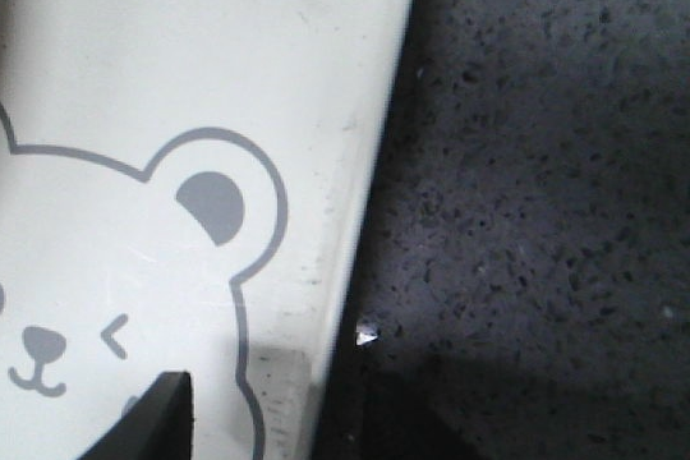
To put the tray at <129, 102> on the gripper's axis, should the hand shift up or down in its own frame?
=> Up.
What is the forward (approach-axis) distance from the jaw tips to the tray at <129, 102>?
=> About 0.050 m.
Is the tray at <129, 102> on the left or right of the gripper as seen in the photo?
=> Left.
